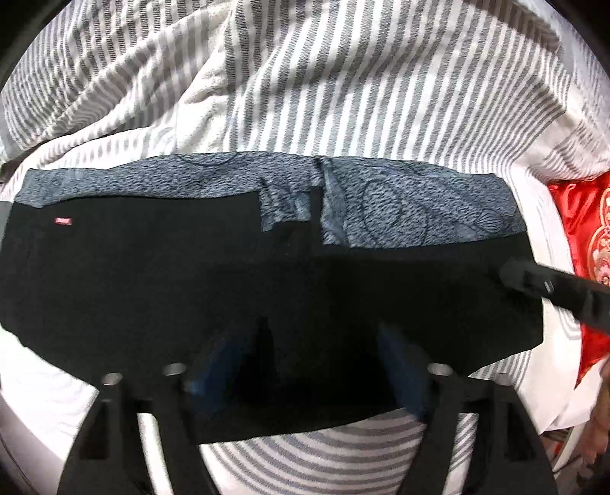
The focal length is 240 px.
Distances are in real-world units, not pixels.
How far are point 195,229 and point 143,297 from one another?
0.211ft

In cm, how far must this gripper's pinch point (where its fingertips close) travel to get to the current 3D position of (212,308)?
6.2

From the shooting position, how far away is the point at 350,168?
18.3 centimetres

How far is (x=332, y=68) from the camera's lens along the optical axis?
0.145 m

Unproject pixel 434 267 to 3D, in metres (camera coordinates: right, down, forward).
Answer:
(0.098, 0.007, 0.163)

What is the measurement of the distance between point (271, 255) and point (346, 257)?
0.051m

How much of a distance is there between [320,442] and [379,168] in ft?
0.740

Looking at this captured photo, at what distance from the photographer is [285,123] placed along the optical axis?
0.180m

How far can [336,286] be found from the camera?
0.495 feet

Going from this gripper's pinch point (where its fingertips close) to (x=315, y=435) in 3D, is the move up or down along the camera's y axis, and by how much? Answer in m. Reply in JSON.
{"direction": "down", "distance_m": 0.095}

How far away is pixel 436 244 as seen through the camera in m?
0.171

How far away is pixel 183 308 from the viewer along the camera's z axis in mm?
141

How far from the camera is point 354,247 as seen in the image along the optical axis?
0.544 feet

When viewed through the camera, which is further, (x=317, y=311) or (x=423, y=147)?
(x=423, y=147)

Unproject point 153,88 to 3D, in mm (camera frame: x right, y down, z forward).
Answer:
(-151, -168, 148)

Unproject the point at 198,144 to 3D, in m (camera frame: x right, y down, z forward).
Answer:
(-0.103, -0.109, 0.187)

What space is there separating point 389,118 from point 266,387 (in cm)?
23.4

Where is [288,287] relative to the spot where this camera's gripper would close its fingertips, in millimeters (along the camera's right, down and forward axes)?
(-11, -16, 19)

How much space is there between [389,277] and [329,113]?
0.480 ft

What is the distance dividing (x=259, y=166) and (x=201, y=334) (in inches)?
5.31

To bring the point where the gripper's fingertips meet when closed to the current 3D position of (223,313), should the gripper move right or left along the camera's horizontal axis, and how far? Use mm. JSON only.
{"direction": "left", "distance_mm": 52}

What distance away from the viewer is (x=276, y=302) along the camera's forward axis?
0.474ft

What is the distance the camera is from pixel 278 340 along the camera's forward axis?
0.134 metres
